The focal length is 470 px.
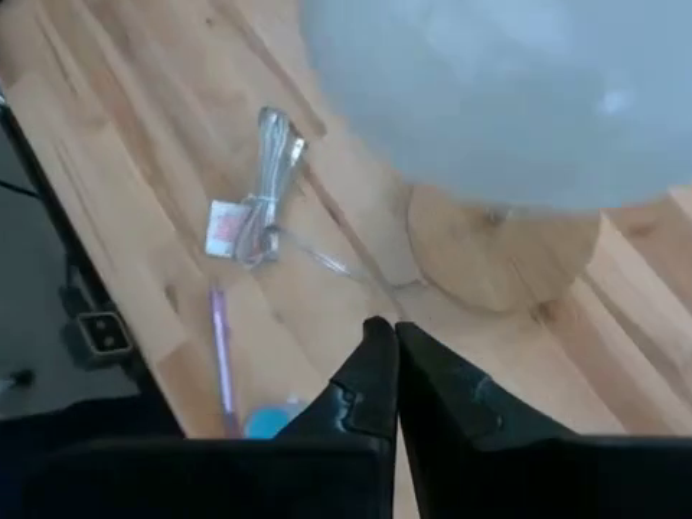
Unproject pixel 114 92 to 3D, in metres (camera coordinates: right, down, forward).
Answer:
(-0.244, -0.176, 0.495)

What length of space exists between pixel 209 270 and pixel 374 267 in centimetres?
15.9

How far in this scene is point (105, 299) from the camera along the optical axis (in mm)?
472

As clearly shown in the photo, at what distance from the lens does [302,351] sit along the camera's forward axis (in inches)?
16.16

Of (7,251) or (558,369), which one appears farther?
(7,251)

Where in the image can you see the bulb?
[561, 87]

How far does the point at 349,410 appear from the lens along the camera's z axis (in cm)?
6.5

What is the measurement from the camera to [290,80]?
43.8 centimetres

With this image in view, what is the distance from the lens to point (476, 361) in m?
0.370

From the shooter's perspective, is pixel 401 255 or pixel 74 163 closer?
pixel 401 255

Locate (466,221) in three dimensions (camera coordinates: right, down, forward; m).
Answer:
(0.099, -0.031, 0.382)

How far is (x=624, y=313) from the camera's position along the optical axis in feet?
1.126

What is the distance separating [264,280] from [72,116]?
11.56 inches

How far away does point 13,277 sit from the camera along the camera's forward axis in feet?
4.857

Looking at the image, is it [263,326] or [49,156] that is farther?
[49,156]

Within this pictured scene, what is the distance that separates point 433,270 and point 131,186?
31.5cm

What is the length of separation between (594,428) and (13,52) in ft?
2.312

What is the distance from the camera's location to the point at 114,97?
494 mm
